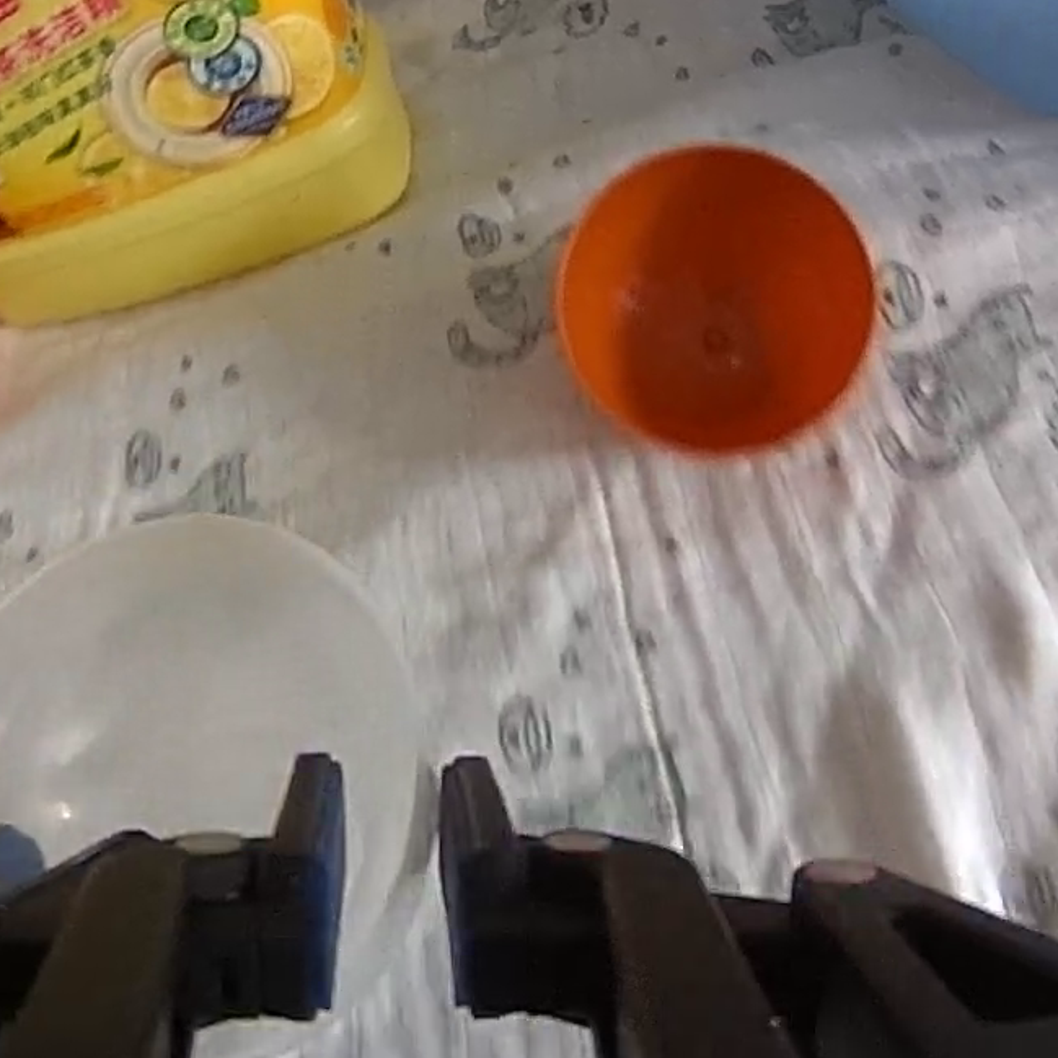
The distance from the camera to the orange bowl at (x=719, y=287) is 25 cm.
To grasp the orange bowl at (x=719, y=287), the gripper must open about 7 cm.
